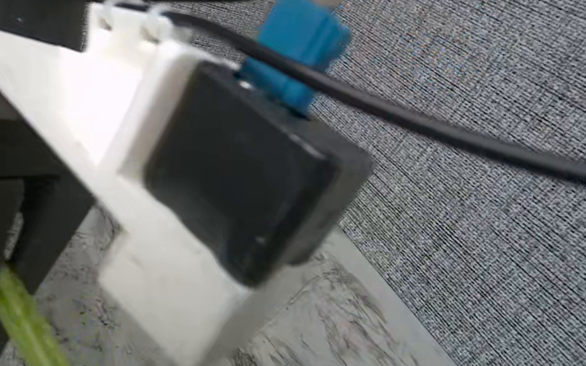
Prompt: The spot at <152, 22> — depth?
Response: About 9 centimeters

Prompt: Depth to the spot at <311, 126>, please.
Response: About 8 centimeters

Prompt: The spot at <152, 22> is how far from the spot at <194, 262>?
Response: About 5 centimeters

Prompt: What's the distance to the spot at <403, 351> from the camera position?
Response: About 62 centimeters

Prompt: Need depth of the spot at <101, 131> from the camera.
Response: About 8 centimeters

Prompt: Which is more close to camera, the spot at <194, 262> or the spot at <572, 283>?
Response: The spot at <194, 262>

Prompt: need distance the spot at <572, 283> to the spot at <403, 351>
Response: About 19 centimeters

